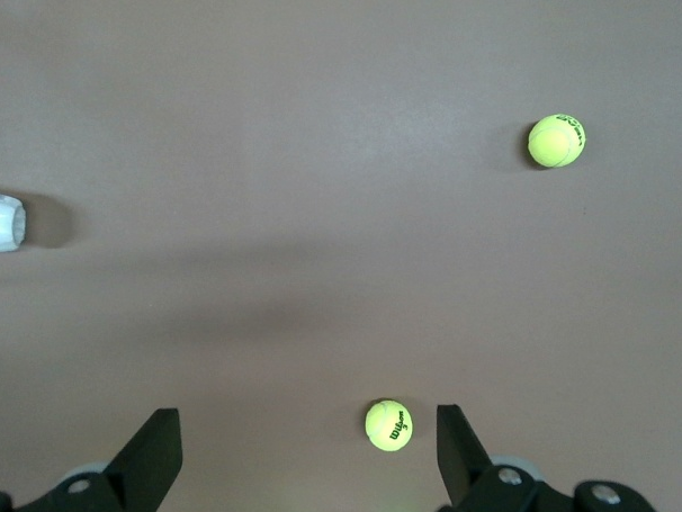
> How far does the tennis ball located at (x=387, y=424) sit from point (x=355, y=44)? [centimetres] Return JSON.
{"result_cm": 52}
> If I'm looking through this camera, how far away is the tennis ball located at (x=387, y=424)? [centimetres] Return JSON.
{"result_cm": 60}
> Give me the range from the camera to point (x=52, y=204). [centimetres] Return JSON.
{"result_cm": 61}
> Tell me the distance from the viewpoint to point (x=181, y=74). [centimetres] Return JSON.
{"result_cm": 58}
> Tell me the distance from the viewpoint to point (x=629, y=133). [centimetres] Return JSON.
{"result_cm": 59}
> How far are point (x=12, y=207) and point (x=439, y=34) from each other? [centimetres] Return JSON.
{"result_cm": 61}
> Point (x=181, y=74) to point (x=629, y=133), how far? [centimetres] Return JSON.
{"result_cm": 61}
